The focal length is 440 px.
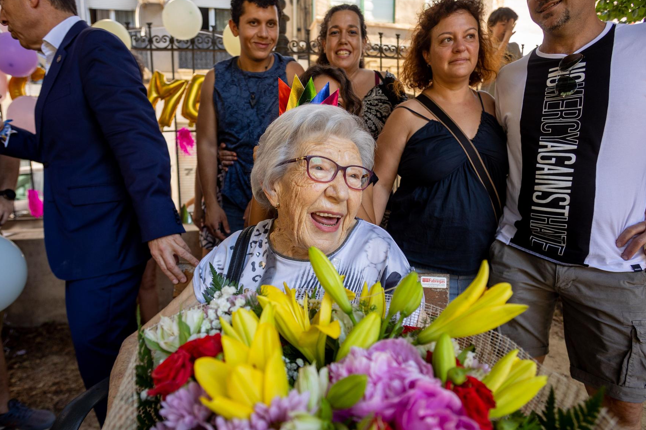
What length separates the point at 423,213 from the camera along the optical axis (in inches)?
81.2

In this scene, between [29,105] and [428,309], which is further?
[29,105]

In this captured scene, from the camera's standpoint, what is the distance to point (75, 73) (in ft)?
6.50

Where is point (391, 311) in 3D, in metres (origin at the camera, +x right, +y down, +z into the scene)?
(0.13, 0.18, 0.83)

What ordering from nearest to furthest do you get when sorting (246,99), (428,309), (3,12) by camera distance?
(428,309) < (3,12) < (246,99)

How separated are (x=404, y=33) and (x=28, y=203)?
9.47 meters

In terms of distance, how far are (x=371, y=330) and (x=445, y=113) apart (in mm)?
1570

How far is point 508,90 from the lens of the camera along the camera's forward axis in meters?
2.06

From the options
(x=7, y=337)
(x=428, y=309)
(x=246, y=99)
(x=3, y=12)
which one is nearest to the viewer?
(x=428, y=309)

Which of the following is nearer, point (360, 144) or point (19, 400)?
point (360, 144)

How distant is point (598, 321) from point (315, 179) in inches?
53.7

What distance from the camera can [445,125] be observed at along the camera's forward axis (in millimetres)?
2032

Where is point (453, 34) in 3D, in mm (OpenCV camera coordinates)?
(594, -825, 2059)

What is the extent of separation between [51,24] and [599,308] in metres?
2.75

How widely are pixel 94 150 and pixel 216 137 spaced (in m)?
0.97

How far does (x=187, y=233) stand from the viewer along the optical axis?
4.13 metres

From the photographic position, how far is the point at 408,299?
823 millimetres

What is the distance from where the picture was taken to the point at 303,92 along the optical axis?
181cm

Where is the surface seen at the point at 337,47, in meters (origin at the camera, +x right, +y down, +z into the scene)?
(0.09, -1.01, 2.69)

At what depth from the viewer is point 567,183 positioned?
1.85m

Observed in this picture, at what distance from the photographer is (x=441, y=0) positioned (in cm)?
212

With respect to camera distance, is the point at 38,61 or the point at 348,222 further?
the point at 38,61

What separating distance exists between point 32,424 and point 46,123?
185 cm
